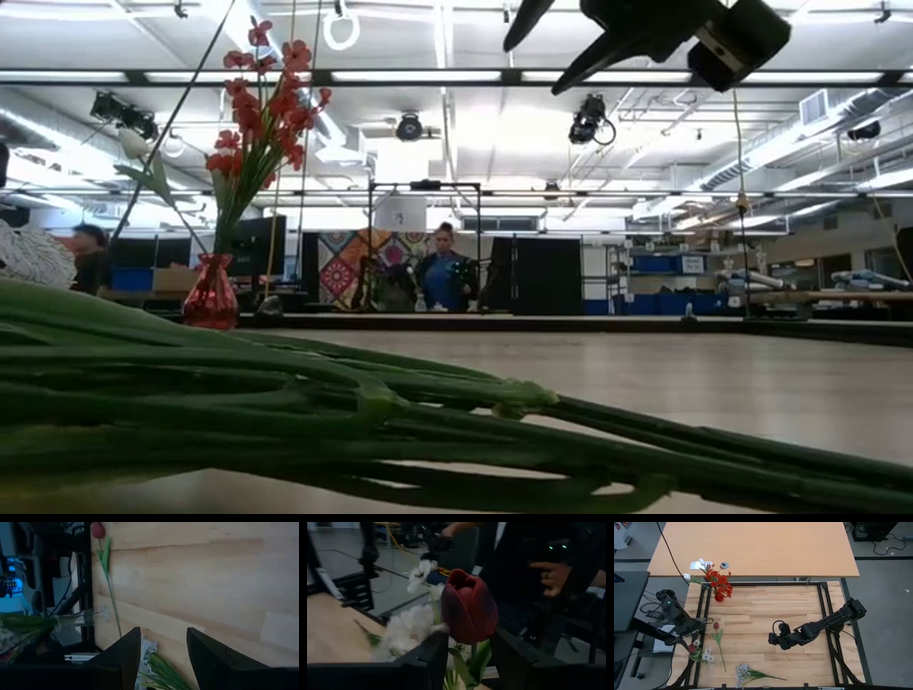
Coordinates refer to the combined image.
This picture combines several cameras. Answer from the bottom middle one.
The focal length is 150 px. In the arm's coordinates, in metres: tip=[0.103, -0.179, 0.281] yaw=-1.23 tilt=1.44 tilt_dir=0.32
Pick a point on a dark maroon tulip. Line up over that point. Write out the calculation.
Dark maroon tulip: at (467, 606)
Spot straight below the gripper: (471, 633)
Gap right in the image ≈ -0.007 m
Gap up in the image ≈ -0.007 m (measured parallel to the ground, though from here the point appears above the landing spot)
Image right, in the arm's axes = (cos(yaw), sin(yaw)) = (cos(-1.23), sin(-1.23)) = (0.334, -0.942)
Image up, in the arm's axes = (-sin(yaw), cos(yaw)) = (0.942, 0.334)
Move = gap right × image right + gap up × image up = -0.007 × (0.334, -0.942) + (-0.007) × (0.942, 0.334) = (-0.009, 0.004) m
Target = tip + move = (0.103, -0.179) + (-0.009, 0.004) = (0.094, -0.175) m
Distance to move = √((-0.009)² + 0.004²) = 0.010 m
Lined up before the move (within 0.02 m)? 0.010 < 0.02, so yes
